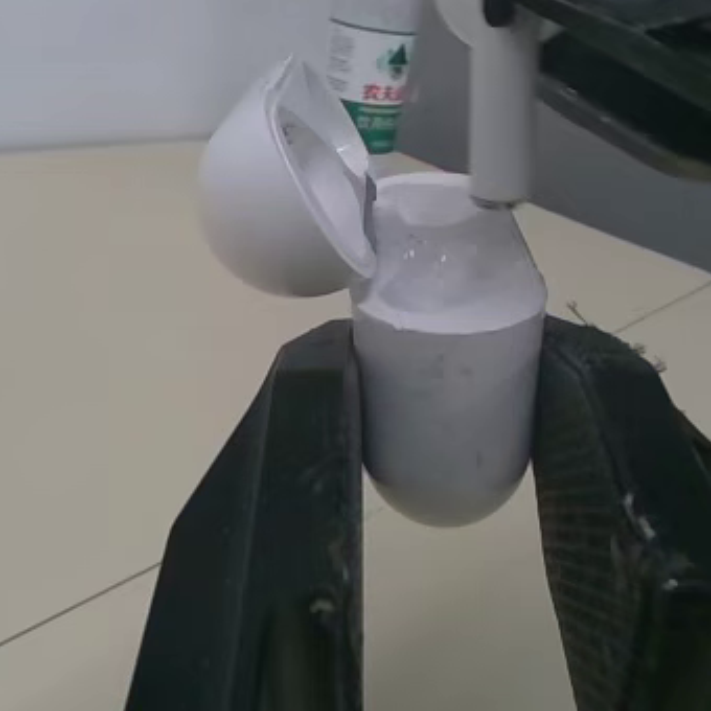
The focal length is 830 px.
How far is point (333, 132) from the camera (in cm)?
8.9
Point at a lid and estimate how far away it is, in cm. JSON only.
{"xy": [285, 185], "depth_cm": 7.4}
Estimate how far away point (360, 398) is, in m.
0.086
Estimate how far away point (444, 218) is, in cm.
8.3
